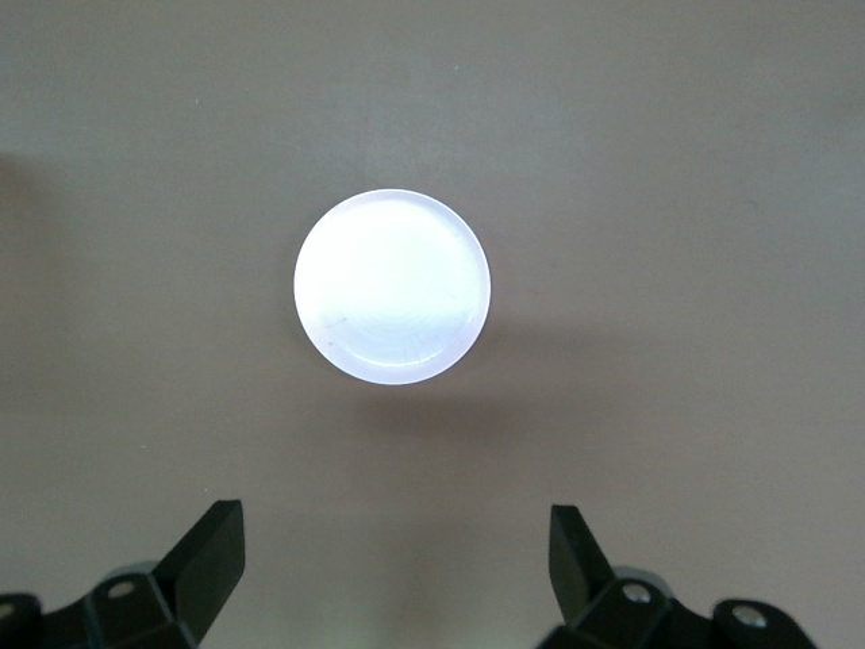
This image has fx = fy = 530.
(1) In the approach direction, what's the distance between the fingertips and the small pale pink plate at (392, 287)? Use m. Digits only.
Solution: 0.35
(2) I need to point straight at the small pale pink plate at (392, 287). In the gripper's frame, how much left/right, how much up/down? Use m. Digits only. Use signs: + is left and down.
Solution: [0.03, -0.06]
